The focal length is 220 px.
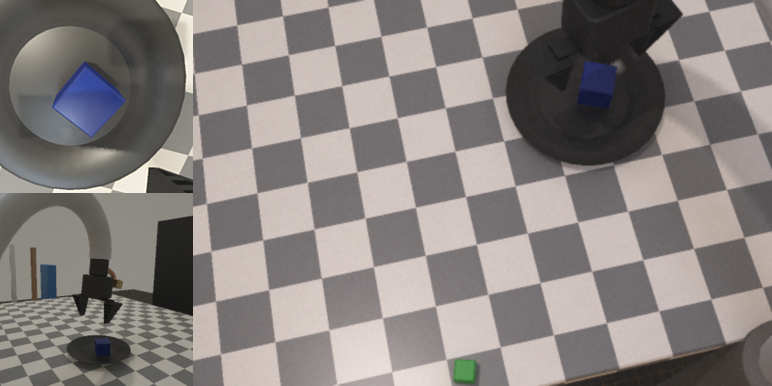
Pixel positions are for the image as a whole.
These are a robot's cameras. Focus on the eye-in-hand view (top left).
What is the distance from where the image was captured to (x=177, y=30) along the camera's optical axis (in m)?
0.183

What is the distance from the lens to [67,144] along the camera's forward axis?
0.197m

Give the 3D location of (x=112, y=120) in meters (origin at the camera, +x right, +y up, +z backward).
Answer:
(0.013, -0.021, -0.194)

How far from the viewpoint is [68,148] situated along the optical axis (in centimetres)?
19.7

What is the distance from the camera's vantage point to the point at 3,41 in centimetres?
16.4

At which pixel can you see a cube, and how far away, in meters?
[88,100], 0.150 meters

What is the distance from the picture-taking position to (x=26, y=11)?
0.159 meters

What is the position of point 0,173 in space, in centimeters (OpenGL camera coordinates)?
(-9.6, -7.6, -20.4)

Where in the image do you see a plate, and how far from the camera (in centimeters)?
(46, 52), 17.5 centimeters

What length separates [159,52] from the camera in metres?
0.173

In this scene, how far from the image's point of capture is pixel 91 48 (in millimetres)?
177

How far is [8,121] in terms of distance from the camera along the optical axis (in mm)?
183
